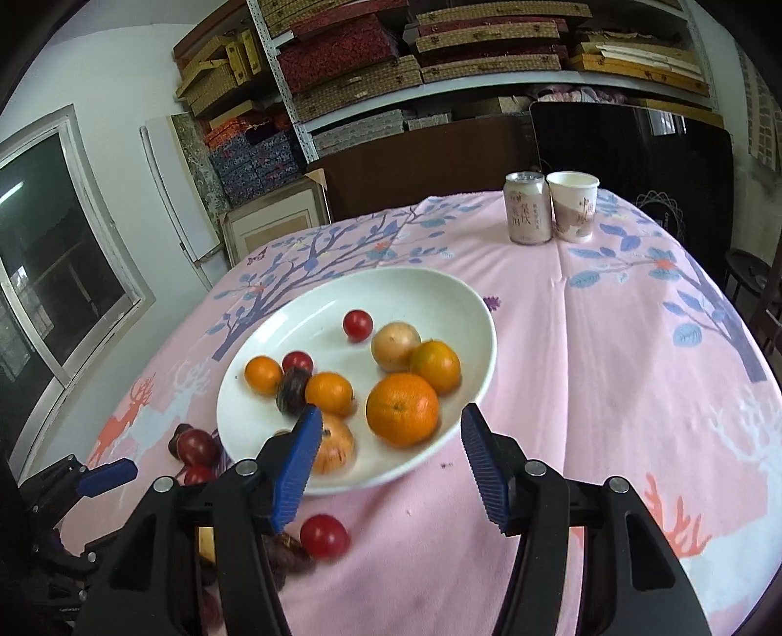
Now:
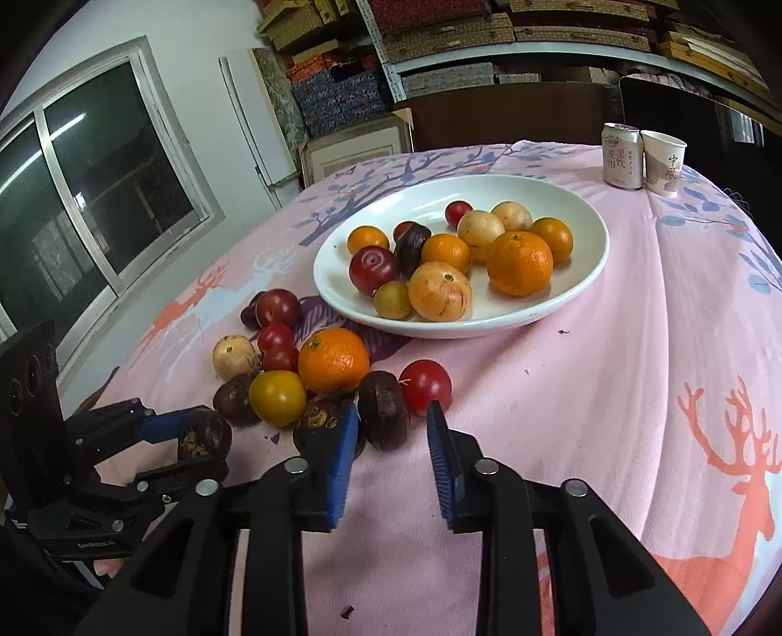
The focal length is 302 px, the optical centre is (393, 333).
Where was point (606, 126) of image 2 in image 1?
[509, 179]
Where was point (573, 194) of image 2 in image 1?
[465, 285]
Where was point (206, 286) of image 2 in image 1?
[138, 402]
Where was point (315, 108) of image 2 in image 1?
[233, 175]
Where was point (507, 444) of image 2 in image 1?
[393, 581]
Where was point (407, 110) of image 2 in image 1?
[319, 171]
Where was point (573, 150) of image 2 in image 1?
[479, 203]
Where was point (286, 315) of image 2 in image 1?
[203, 455]
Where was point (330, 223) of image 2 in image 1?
[239, 330]
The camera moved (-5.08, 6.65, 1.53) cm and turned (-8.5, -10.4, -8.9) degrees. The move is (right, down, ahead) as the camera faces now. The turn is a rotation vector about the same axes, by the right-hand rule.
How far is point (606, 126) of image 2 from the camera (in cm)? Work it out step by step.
In image 1: (509, 179)
Lens distortion: too large to triangulate
Estimated depth ≈ 25.8 cm
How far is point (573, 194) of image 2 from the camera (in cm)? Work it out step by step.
In image 1: (465, 285)
Lens distortion: too large to triangulate
Estimated depth ≈ 22.9 cm
